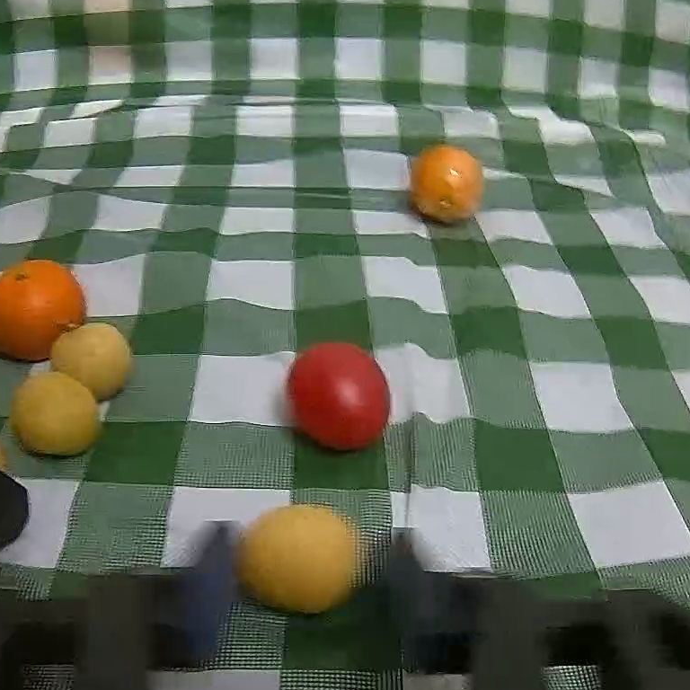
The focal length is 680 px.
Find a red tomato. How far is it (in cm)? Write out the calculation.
Position in the image: (335, 380)
Edge pixels: (338, 343), (338, 449)
Apparent size = 449 - 343 = 106 px
True size ~ 3.1 cm
Depth = focal length * true size / apparent size = 680 * 3.1 / 106 = 19.9 cm
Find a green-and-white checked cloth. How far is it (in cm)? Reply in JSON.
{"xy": [150, 36], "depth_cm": 43.6}
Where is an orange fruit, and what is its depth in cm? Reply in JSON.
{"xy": [36, 299], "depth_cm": 21.9}
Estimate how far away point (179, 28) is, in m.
0.433
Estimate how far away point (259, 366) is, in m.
0.225
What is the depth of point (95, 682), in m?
0.066
